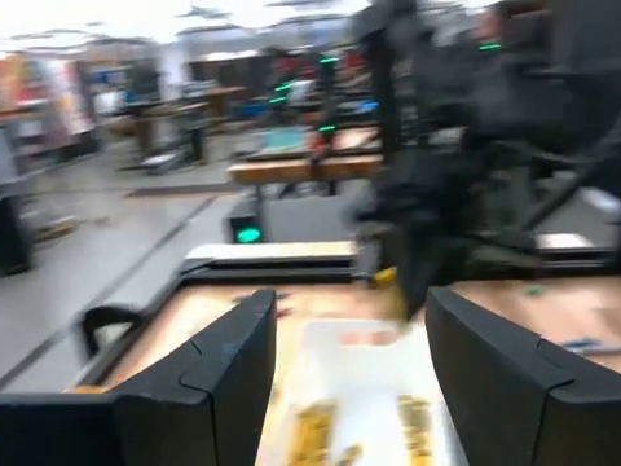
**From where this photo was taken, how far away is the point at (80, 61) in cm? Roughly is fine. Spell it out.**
Five hundred five centimetres

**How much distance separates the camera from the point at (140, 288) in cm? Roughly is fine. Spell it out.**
Two hundred sixty-six centimetres

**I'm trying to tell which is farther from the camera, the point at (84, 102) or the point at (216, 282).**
The point at (84, 102)

